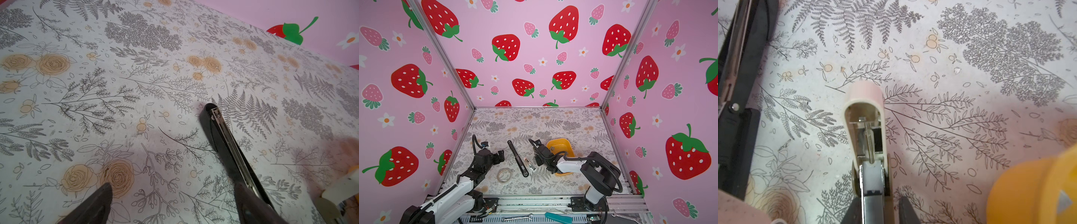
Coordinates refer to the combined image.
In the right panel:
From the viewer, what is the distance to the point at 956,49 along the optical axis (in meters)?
0.176

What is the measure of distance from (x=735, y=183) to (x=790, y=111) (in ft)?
0.219

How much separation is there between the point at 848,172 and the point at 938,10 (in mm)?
184

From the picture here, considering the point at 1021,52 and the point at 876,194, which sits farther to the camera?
the point at 1021,52

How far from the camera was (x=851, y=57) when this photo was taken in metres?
0.168

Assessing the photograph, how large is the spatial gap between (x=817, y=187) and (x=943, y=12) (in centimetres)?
20.7

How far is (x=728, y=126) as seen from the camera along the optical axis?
119 millimetres

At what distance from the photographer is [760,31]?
0.154 meters

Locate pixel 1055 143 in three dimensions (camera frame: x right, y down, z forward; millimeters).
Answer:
(127, 24, 151)

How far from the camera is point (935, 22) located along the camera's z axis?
0.186m

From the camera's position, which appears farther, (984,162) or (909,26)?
(909,26)

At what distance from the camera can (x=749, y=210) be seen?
0.091 metres

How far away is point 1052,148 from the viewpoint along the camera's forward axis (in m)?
0.149

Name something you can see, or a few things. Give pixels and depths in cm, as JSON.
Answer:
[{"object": "open stapler", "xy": [869, 147], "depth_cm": 10.6}]

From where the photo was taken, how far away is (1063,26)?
0.191 meters

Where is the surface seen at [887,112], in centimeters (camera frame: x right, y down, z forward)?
(-1.0, 0.0, 15.1)

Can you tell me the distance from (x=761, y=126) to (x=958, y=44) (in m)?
0.205

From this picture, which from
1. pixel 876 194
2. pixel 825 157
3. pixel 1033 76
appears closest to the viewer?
pixel 876 194
